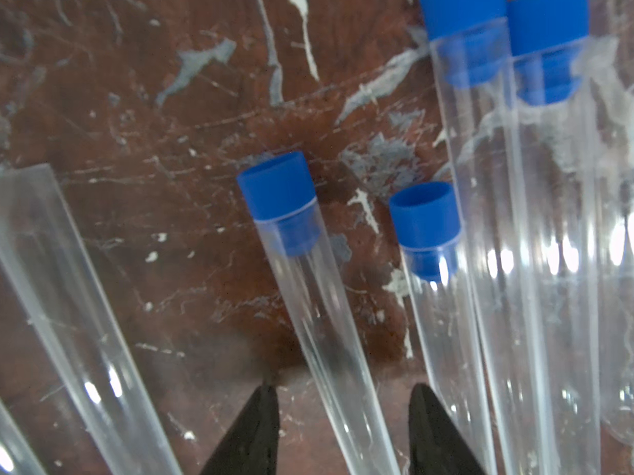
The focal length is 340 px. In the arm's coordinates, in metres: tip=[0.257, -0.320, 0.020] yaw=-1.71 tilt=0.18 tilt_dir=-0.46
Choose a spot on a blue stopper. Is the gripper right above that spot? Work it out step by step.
Blue stopper: pixel (423, 209)
Where the gripper would land: (340, 378)
Offset right in the image ≈ 0.018 m
Offset up in the image ≈ 0.054 m
Image right, in the arm's axes = (cos(yaw), sin(yaw)) = (cos(-1.71), sin(-1.71)) = (-0.139, -0.990)
Image up, in the arm's axes = (-sin(yaw), cos(yaw)) = (0.990, -0.139)
Move = offset right * image right + offset up * image up = 0.018 * (-0.139, -0.990) + 0.054 * (0.990, -0.139) = (0.051, -0.025) m
Target = tip + move = (0.257, -0.320) + (0.051, -0.025) = (0.308, -0.345) m
Length of the move = sqrt(0.051^2 + (-0.025)^2) = 0.057 m
Lined up (within 0.02 m)? 0.057 >= 0.02, so no
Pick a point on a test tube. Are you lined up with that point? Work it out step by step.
Test tube: pixel (277, 183)
Where the gripper would land: (340, 378)
Offset right in the image ≈ -0.013 m
Offset up in the image ≈ 0.060 m
Image right, in the arm's axes = (cos(yaw), sin(yaw)) = (cos(-1.71), sin(-1.71)) = (-0.139, -0.990)
Image up, in the arm's axes = (-sin(yaw), cos(yaw)) = (0.990, -0.139)
Move = offset right * image right + offset up * image up = -0.013 * (-0.139, -0.990) + 0.060 * (0.990, -0.139) = (0.061, 0.005) m
Target = tip + move = (0.257, -0.320) + (0.061, 0.005) = (0.318, -0.315) m
Length of the move = sqrt(0.061^2 + 0.005^2) = 0.061 m
Lined up (within 0.02 m)? 0.061 >= 0.02, so no
